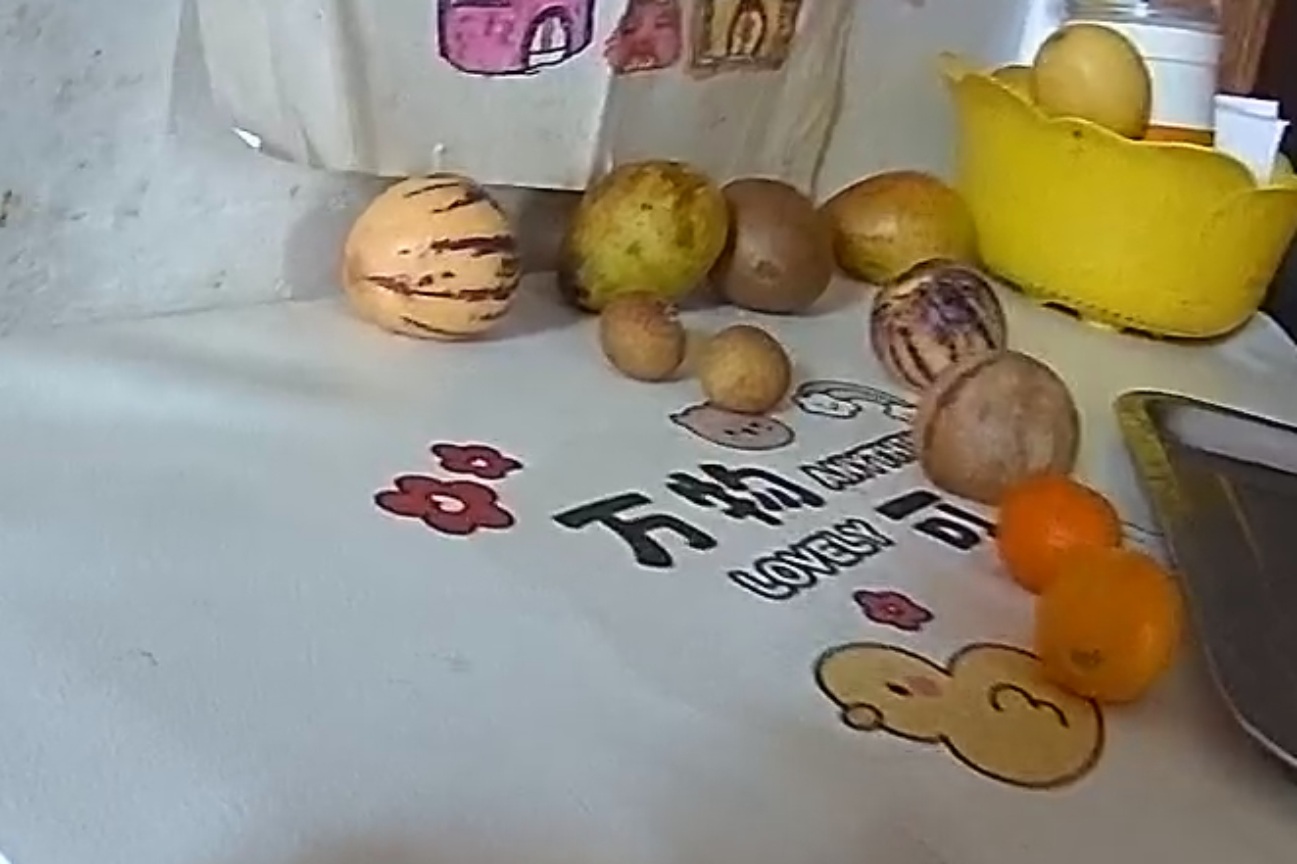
Looking at the striped fruit near (432, 263), how wide is it? -> Just about 0.05 m.
How far do you reckon the small orange fruit near (1105, 618) is from the striped fruit near (432, 263)? -> 0.22 m
the depth at the small orange fruit near (1105, 618)? -> Around 0.30 m.
